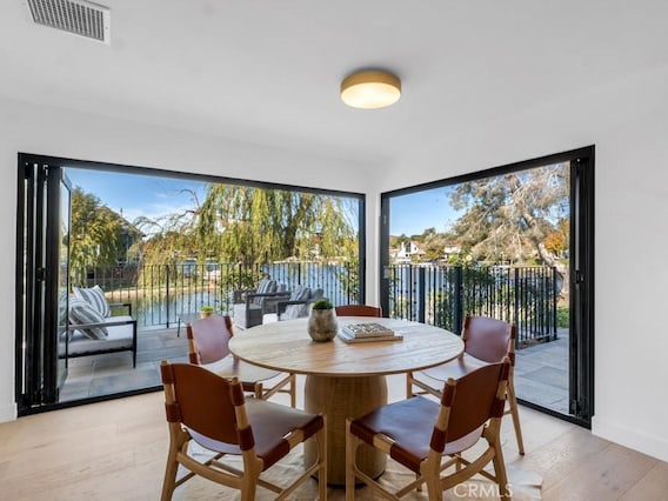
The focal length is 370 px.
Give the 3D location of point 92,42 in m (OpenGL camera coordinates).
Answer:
(-1.27, 1.09, -1.96)

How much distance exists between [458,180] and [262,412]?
272 centimetres

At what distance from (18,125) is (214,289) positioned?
270 centimetres

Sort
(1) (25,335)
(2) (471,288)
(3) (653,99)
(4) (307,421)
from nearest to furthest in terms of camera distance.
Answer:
(4) (307,421) → (3) (653,99) → (1) (25,335) → (2) (471,288)

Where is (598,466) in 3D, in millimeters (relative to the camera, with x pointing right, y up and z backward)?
(1506, -1230, -2040)

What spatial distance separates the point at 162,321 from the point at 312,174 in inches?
112

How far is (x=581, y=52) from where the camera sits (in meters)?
1.97

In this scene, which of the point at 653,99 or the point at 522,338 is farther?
the point at 522,338

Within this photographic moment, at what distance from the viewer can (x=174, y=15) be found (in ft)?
5.68

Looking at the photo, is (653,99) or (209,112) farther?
(209,112)

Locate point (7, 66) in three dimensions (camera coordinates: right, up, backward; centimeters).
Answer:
(-195, 110, -224)

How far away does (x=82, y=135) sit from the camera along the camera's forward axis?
295 centimetres

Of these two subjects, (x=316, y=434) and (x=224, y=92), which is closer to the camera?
(x=316, y=434)

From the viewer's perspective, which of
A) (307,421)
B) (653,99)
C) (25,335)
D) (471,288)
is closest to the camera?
(307,421)

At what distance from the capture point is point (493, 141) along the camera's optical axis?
3.10m

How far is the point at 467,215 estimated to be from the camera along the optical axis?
352 centimetres

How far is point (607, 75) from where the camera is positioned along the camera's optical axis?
2241mm

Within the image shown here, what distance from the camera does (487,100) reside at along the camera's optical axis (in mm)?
2634

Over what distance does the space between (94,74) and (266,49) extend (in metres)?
1.16

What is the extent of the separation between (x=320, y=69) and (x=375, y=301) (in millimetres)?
2891

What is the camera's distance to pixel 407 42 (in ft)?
6.27

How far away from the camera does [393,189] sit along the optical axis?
424cm

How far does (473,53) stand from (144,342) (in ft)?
14.8
